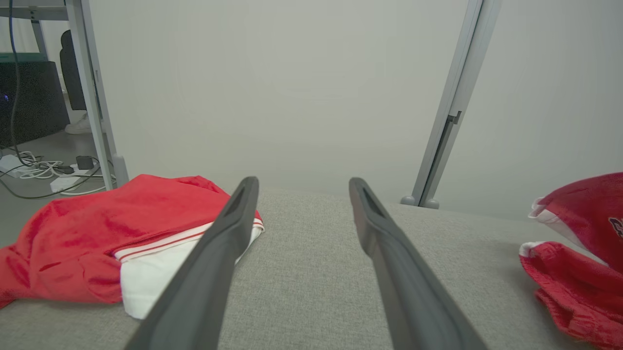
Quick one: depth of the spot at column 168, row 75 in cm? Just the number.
67.3

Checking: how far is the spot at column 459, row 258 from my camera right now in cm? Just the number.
29.8

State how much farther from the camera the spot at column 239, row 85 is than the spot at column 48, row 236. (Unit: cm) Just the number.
40.4

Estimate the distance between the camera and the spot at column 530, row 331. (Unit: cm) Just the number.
21.1

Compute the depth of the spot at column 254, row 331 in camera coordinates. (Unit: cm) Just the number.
19.6

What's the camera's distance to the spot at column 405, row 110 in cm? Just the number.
63.3

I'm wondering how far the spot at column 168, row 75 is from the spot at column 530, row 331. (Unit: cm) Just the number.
87.4

